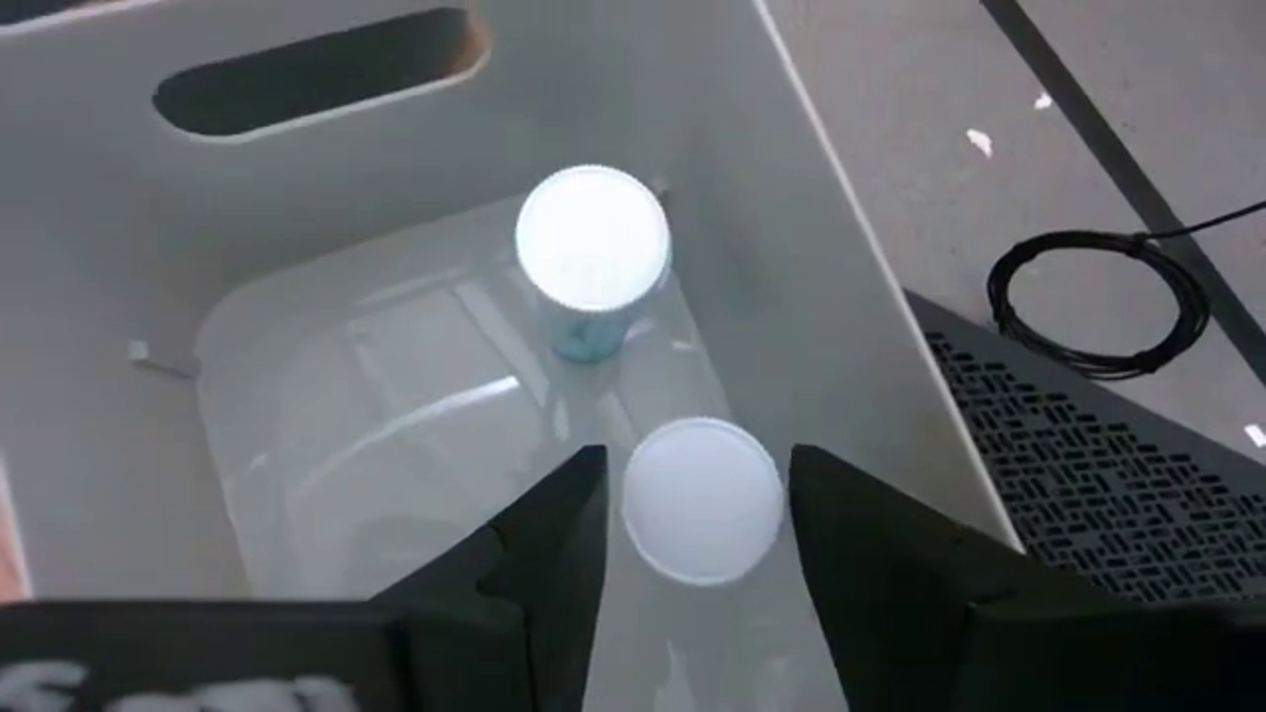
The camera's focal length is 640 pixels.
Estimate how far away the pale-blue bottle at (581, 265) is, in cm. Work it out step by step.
True span ≈ 2.4 cm
Edges: (532, 283), (669, 235)
Span in pixels = sqrt((669 - 532)^2 + (283 - 235)^2) = 145 px
Distance = focal length * true span / span in pixels = 640 * 2.4 / 145 = 10.6 cm
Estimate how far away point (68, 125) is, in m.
0.10
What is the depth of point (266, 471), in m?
0.15
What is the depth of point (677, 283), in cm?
17.2
